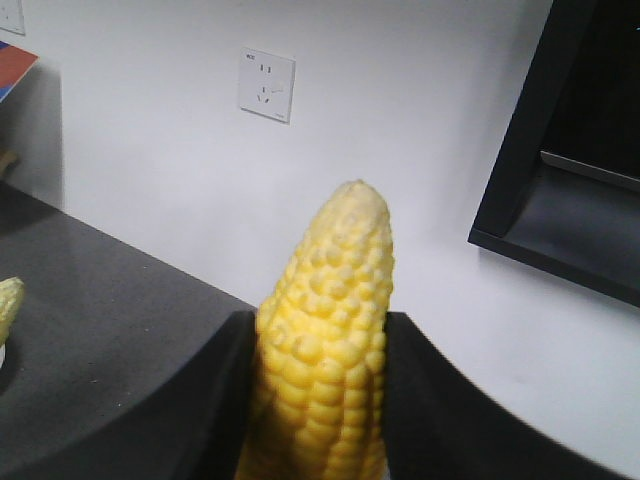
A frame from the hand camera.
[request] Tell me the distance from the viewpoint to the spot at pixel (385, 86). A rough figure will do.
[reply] 63cm from the camera.
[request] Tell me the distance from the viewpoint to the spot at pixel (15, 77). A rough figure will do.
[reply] 85cm from the camera.
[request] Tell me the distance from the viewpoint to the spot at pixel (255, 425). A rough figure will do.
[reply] 7cm from the camera.
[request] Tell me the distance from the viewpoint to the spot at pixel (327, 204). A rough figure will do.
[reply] 11cm from the camera.
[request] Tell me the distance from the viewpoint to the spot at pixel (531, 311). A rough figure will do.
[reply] 66cm from the camera.
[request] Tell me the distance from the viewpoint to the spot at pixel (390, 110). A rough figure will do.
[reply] 64cm from the camera.
